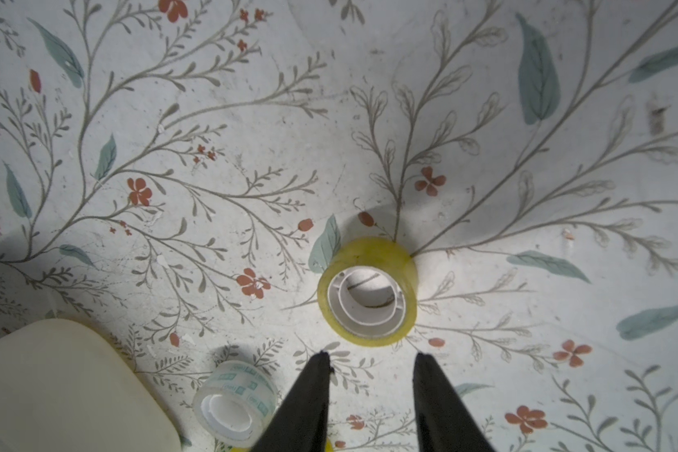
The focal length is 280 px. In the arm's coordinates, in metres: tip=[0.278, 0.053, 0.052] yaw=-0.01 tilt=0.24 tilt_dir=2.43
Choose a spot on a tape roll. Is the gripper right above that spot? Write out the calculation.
Tape roll: pixel (368, 284)
Where the gripper would land: (390, 306)
Gap right in the picture ~ -0.013 m
Gap up in the picture ~ 0.002 m
Picture right, in the arm's axes = (cos(yaw), sin(yaw)) = (cos(-0.01), sin(-0.01)) = (1.000, -0.010)
Picture up, in the arm's axes = (-sin(yaw), cos(yaw)) = (0.010, 1.000)
Move = gap right * picture right + gap up * picture up = -0.013 * (1.000, -0.010) + 0.002 * (0.010, 1.000) = (-0.013, 0.002) m
New position = tip + move = (0.278, 0.053) + (-0.013, 0.002) = (0.265, 0.055) m
Length of the move = sqrt((-0.013)**2 + 0.002**2) = 0.013 m
Lined up (within 0.02 m)? 0.013 < 0.02, so yes
